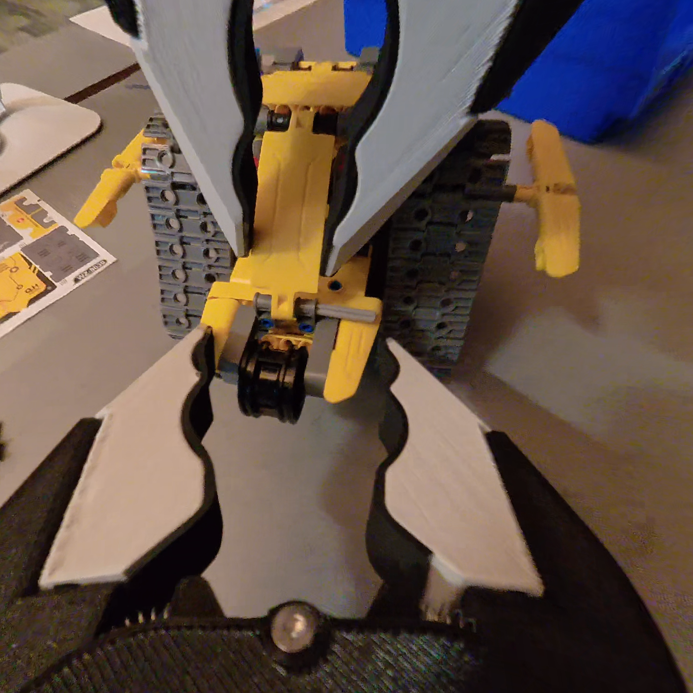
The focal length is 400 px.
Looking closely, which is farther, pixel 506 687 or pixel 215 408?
pixel 215 408

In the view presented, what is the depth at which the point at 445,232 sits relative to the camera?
6.40 inches

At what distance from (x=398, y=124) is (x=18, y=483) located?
8.92 inches

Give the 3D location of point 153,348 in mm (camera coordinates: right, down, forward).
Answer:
(-117, 2, 226)

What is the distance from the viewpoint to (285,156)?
13.5 centimetres

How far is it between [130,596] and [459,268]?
0.157 meters

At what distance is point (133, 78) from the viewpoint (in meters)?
0.413

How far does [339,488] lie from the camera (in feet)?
0.612

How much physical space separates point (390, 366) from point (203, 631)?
0.085m

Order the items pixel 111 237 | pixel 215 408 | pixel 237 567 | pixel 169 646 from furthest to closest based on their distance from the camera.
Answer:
1. pixel 111 237
2. pixel 215 408
3. pixel 237 567
4. pixel 169 646

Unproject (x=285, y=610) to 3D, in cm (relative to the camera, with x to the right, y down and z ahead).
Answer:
(-0.9, 3.8, 5.3)

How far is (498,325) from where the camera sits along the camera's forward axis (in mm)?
249

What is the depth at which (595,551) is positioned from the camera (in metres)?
0.069

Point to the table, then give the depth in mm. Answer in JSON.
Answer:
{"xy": [594, 365], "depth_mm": 236}

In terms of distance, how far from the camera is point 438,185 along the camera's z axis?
0.154 m

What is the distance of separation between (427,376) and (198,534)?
72 millimetres

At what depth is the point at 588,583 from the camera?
0.063 metres

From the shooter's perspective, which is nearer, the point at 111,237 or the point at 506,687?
the point at 506,687
